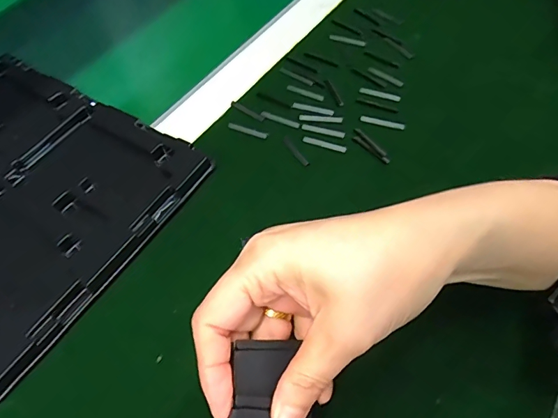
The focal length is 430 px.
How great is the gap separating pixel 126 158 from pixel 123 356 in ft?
0.505

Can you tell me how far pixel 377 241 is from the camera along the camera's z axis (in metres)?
0.172

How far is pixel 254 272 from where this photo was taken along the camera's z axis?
0.583 ft

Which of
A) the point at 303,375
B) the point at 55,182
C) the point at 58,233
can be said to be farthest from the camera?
the point at 55,182

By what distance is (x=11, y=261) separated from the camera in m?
0.291

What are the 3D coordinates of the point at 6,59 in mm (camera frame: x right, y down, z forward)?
(-266, -146, 409)

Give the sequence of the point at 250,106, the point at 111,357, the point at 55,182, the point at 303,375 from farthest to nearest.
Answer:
1. the point at 250,106
2. the point at 55,182
3. the point at 111,357
4. the point at 303,375

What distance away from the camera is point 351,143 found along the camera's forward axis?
0.346 m

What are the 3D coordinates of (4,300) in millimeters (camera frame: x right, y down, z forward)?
(-178, 59, 271)

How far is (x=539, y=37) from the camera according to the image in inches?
16.66

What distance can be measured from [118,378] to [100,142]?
7.56 inches

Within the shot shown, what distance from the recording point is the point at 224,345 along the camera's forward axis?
188mm

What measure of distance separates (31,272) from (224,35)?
0.570 meters

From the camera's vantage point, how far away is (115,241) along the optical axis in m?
0.290

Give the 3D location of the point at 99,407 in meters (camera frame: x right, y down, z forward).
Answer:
(-0.104, 0.115, 0.245)

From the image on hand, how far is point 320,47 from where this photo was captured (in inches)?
16.49

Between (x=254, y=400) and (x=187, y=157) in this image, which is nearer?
(x=254, y=400)

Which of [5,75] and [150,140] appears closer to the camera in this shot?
[150,140]

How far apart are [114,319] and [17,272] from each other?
81 millimetres

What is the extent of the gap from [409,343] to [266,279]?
125 mm

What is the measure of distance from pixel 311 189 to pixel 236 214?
0.196 feet

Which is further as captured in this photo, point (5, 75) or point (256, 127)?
point (5, 75)

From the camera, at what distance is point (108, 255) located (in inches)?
11.17
